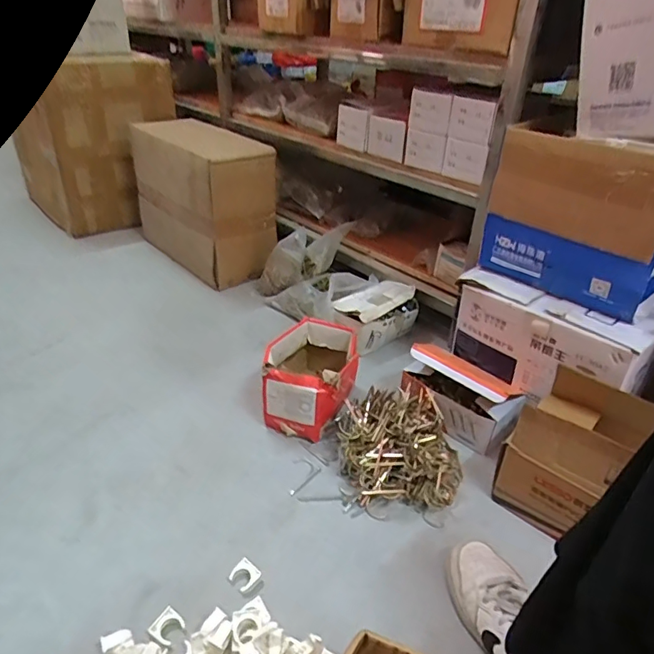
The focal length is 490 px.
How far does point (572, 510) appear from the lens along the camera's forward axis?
65.6 cm

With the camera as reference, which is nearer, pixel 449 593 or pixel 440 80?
pixel 449 593

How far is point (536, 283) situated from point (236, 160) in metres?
0.652

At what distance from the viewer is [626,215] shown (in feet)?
2.288

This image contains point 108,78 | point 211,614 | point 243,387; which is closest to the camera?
point 211,614

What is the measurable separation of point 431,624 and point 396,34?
88.6cm

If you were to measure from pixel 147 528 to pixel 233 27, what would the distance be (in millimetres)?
1046

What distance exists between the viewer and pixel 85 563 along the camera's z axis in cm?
62.6

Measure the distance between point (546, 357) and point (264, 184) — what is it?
2.357ft

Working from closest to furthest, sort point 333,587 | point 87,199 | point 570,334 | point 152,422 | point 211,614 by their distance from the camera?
point 211,614
point 333,587
point 570,334
point 152,422
point 87,199

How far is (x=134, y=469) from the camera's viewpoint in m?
0.753

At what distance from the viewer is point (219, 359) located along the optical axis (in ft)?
3.254

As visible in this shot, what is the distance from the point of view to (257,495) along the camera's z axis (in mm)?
732

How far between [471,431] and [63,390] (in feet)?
2.371

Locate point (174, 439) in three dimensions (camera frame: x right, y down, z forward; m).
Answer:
(-0.249, 0.184, 0.805)

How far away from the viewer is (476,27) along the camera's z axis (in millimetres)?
699

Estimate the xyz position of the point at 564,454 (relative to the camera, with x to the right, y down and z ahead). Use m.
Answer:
(0.306, 0.163, 0.635)

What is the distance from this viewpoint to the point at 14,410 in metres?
0.841

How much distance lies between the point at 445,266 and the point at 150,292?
68.2 cm

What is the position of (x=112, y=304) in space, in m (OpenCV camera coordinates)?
(-0.486, -0.052, 1.120)

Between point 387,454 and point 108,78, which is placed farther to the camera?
point 108,78

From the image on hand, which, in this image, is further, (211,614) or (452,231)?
(452,231)

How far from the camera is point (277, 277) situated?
3.825 ft
